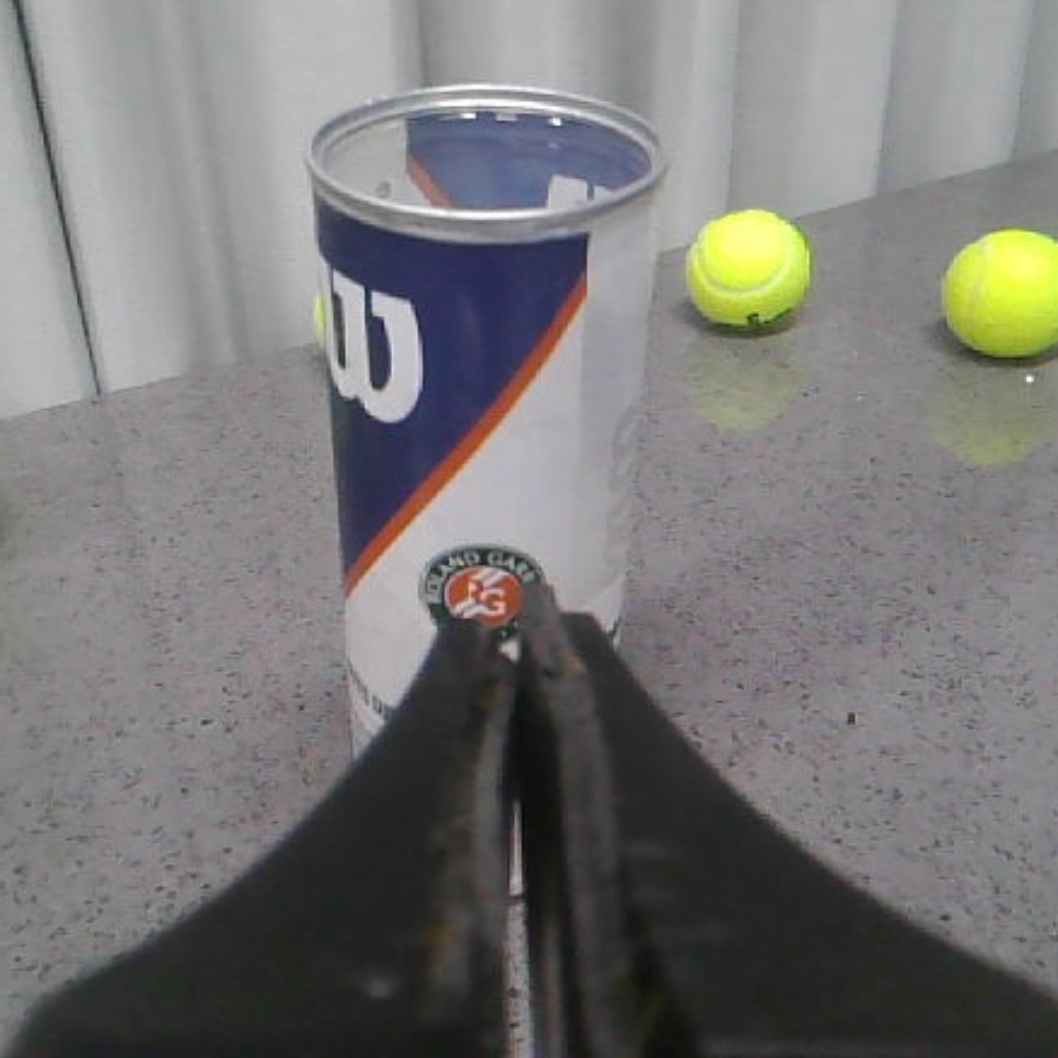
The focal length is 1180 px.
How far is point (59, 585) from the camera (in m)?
0.483
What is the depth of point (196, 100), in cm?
61.0
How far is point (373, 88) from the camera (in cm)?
64.2
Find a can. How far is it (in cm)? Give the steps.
Pixel: (544, 182)
Endpoints: (331, 420), (641, 397)
Apparent size = sqrt((641 - 331)**2 + (420 - 397)**2) = 311 px
Physical size ~ 7.1 cm
Depth = focal length * physical size / apparent size = 1180 * 7.1 / 311 = 26.9 cm
